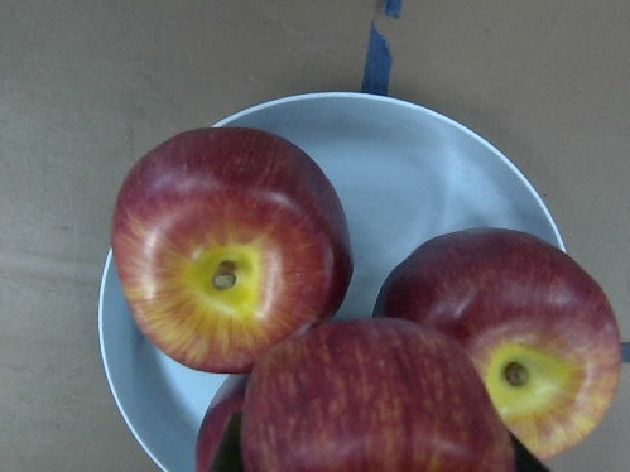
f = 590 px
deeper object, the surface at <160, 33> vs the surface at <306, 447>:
The surface at <160, 33>.
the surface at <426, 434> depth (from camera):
4.3 inches.
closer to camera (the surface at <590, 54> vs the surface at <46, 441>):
The surface at <590, 54>.
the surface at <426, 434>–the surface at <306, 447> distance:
0.9 inches.
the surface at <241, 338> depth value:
6.8 inches.
